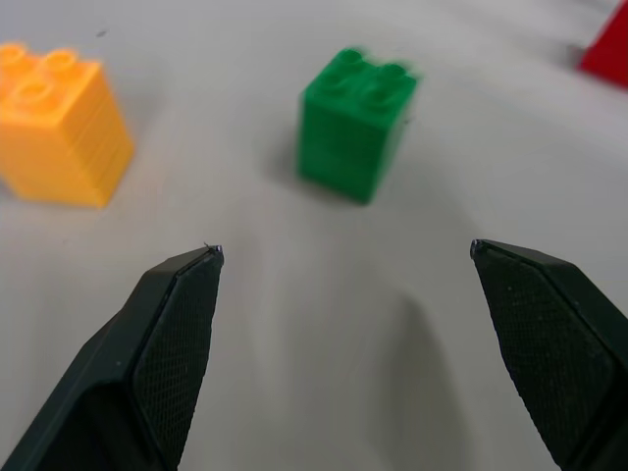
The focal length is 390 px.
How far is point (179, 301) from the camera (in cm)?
7.2
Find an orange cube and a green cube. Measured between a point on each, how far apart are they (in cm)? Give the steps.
Orange cube: pixel (61, 126), depth ≈ 11.5 cm
Green cube: pixel (356, 124), depth ≈ 12.4 cm
Gap in the image plane ≈ 9.0 cm
Depth gap = 12.4 − 11.5 = 0.9 cm
Distance = √(gap in the image plane² + depth gap²) = √(9.0² + 0.9²) = 9.0 cm
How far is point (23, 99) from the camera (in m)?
0.113
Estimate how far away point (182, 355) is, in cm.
7.1
